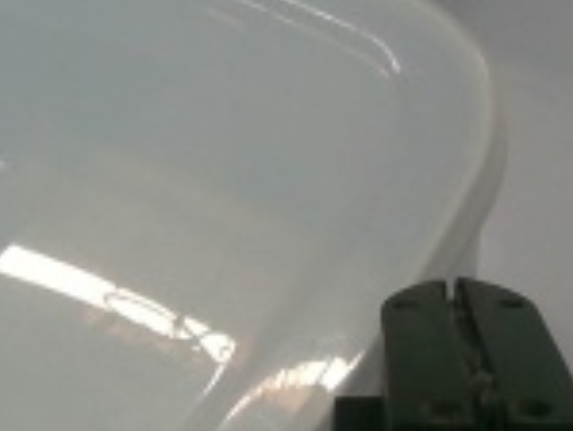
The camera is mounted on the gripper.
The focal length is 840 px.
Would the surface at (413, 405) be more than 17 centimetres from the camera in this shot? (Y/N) N.
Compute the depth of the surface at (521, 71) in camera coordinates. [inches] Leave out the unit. 8.0
